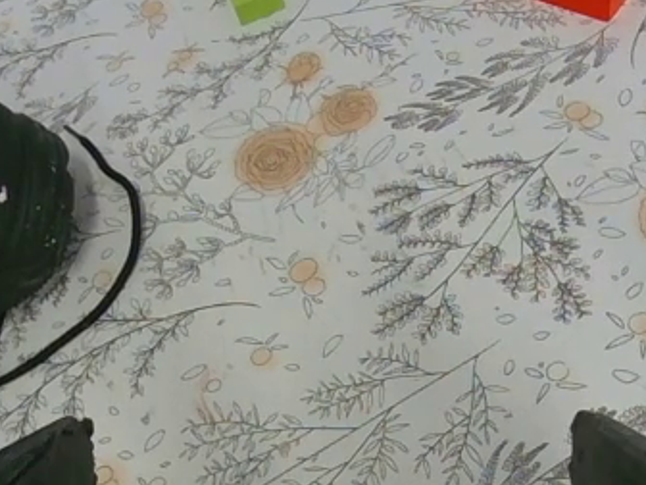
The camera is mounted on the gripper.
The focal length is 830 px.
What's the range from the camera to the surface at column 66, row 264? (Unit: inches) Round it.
15 in
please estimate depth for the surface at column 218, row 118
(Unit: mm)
417 mm
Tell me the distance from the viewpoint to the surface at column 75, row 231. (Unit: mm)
396 mm
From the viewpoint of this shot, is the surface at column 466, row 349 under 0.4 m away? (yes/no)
Yes
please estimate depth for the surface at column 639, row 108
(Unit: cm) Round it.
36 cm
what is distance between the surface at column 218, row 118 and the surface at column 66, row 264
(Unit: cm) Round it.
10 cm
